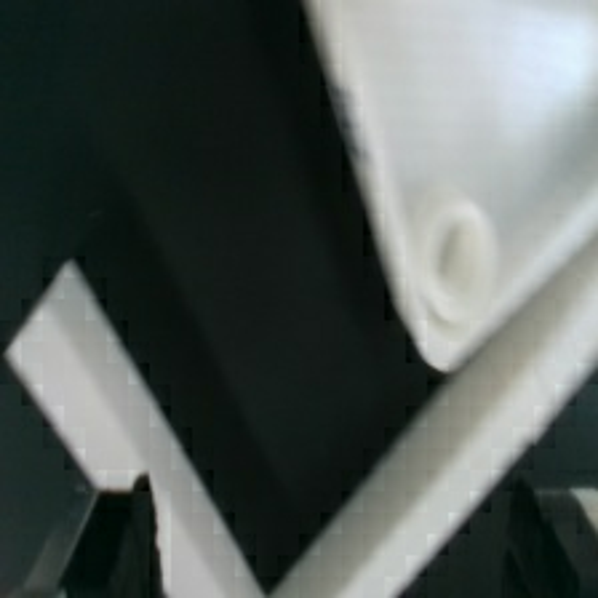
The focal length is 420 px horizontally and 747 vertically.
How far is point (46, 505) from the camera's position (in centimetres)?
21.7

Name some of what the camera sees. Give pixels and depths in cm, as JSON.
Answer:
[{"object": "border bar", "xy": [134, 441], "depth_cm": 18.8}]

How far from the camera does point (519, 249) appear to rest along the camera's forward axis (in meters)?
0.226

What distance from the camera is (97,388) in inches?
6.93

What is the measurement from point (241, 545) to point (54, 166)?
146mm

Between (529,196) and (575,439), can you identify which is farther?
(575,439)

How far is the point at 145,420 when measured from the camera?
201mm

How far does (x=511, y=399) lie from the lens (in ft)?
0.712

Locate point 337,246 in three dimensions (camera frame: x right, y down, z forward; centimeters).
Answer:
(1.8, -1.4, 21.5)

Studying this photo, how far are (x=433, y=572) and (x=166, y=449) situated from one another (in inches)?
6.78

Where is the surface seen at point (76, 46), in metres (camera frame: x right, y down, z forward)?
(-0.095, -0.058, 0.177)

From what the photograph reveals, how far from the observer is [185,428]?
0.222 metres

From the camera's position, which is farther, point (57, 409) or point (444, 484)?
point (444, 484)

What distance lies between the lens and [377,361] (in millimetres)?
234

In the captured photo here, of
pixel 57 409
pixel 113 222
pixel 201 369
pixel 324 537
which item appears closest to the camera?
pixel 57 409

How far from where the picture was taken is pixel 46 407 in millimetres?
172

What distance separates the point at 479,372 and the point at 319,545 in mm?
107

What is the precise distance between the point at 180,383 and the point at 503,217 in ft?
0.579
